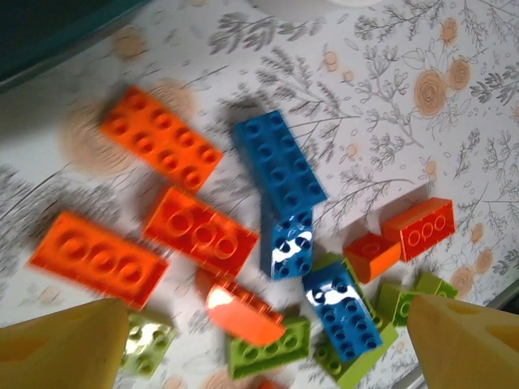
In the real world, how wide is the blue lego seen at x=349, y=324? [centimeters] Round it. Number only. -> 3
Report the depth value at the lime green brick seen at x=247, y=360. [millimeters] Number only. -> 221
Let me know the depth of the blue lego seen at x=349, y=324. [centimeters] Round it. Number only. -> 22
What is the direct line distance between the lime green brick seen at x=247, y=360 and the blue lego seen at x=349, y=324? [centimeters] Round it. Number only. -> 8
